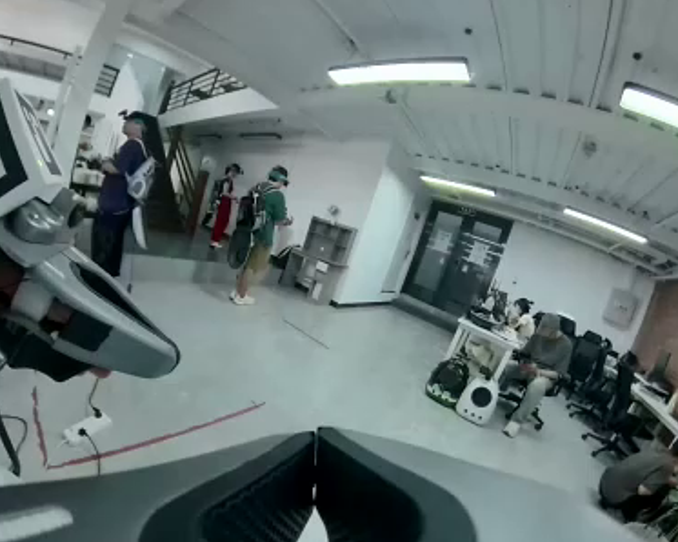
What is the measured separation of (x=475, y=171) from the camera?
382.3 centimetres

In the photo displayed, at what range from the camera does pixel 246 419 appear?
4.293 feet

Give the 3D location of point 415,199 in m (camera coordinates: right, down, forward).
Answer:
(1.367, -1.296, 4.827)

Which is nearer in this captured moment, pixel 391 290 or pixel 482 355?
pixel 482 355

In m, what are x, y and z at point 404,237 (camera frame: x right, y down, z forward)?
(1.181, -0.615, 4.920)

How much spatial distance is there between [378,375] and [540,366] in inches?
59.79

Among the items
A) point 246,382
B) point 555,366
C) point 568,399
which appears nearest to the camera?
point 246,382

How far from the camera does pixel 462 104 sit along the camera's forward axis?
2.346 meters

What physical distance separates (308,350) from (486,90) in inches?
112.73

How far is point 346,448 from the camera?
83 millimetres

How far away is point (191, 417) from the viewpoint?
115.6 centimetres

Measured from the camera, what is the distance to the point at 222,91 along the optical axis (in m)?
4.616

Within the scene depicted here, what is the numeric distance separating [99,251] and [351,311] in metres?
3.214

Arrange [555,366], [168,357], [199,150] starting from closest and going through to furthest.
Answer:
[168,357] → [555,366] → [199,150]

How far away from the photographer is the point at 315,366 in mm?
2158

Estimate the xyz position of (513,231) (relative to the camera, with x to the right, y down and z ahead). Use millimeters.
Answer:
(3250, -772, 4700)

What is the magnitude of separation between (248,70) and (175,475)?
11.897 feet

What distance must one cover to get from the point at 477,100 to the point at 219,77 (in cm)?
495.1

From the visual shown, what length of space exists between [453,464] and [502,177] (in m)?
4.486

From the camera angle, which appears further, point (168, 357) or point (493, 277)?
point (493, 277)

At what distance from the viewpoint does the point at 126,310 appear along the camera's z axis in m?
0.134

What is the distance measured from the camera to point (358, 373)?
7.468 feet

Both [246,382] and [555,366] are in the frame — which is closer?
[246,382]
